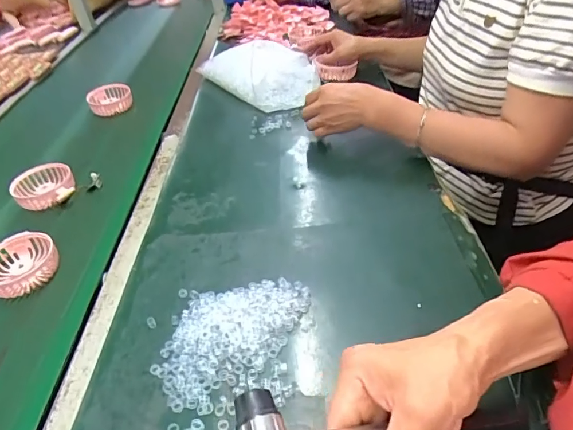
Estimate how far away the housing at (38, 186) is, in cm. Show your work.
Opposite edges: (14, 199), (73, 172)
Real span ≈ 10.1 cm
Span in the image = √((73 − 14)² + (199 − 172)²) = 65 px
Focal length ≈ 430 px
Depth = focal length × real span / span in the image = 430 × 10.1 / 65 = 66.8 cm
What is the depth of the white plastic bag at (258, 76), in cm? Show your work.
Opposite edges: (209, 58), (302, 107)
Real span ≈ 22.0 cm
Span in the image = √((302 − 209)² + (107 − 58)²) = 105 px
Depth = focal length × real span / span in the image = 430 × 22.0 / 105 = 90.1 cm
